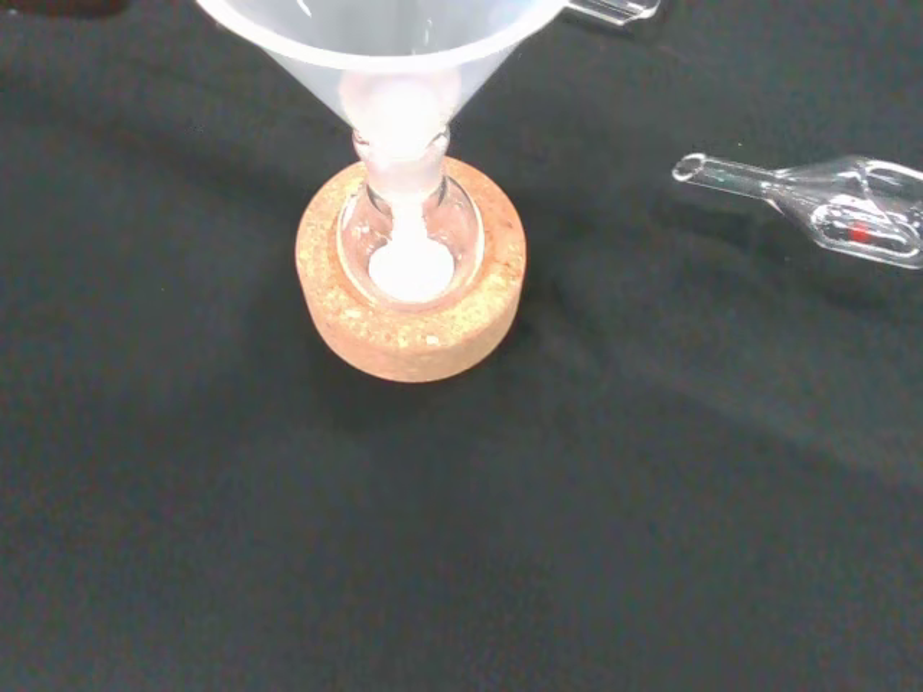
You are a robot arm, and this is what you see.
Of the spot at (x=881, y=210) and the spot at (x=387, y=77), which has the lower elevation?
the spot at (x=881, y=210)
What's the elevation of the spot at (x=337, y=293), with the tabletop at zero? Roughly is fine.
3 centimetres
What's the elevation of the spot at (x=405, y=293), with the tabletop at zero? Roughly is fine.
3 centimetres
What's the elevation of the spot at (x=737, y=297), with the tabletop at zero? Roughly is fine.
0 centimetres
